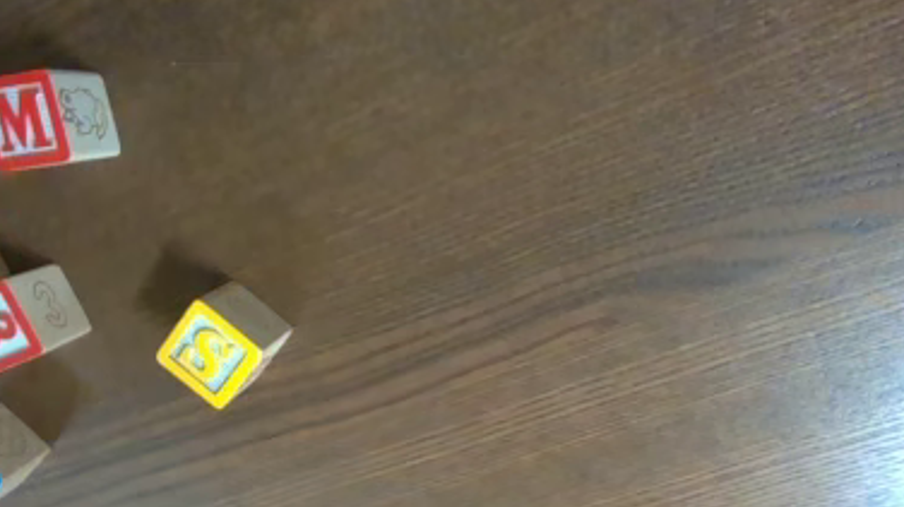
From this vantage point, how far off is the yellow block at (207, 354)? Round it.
That's 11 inches.
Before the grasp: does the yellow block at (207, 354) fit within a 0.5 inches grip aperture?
No
